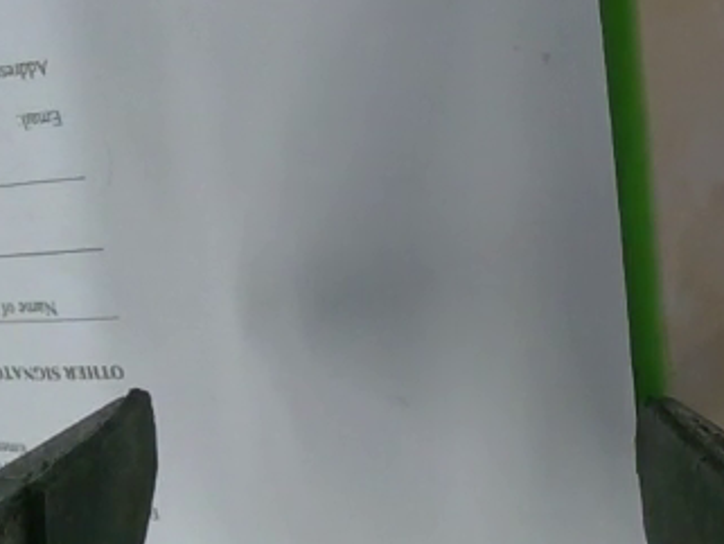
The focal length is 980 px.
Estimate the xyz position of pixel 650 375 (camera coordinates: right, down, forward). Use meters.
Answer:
(0.045, 0.016, 0.149)

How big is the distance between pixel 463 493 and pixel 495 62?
7.5 cm

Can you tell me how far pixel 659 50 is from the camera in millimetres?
132

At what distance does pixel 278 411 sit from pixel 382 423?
2.0cm

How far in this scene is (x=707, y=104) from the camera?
13.2 centimetres

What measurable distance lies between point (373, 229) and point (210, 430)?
0.056 meters

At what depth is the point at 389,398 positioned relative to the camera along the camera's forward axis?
16.9 centimetres

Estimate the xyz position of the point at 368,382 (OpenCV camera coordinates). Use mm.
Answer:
(1, 19, 169)

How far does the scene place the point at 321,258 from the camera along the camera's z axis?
165 mm

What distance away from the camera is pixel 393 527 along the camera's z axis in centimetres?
17.8

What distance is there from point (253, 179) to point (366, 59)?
29mm

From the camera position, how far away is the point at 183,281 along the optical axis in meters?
0.178

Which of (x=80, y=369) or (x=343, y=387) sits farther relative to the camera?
(x=80, y=369)

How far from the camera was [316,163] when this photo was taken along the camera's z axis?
15.9 centimetres

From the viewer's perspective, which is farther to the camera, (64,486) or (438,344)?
(438,344)

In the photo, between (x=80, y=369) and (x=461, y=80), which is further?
(x=80, y=369)

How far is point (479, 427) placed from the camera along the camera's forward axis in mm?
164

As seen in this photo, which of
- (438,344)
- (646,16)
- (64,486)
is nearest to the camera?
(64,486)

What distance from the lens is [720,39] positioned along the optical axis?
0.129 metres

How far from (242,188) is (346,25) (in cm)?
3.4

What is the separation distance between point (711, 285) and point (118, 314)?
10.8cm

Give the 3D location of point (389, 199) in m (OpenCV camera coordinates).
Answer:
(0.005, -0.012, 0.156)

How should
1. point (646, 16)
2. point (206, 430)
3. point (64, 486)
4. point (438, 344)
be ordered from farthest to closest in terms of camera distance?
point (206, 430) > point (438, 344) > point (646, 16) > point (64, 486)
